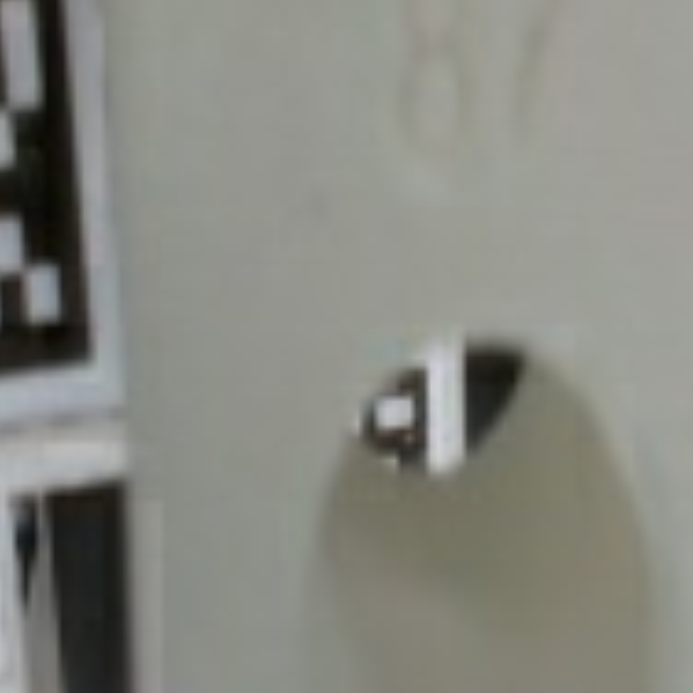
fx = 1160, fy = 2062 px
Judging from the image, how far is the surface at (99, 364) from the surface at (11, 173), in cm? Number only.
1.1
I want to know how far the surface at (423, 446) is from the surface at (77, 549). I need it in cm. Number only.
6.2
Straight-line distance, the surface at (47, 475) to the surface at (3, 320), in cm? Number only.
0.8
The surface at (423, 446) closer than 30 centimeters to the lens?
Yes
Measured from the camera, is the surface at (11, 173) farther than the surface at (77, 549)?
No
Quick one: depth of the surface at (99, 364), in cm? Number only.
9.3
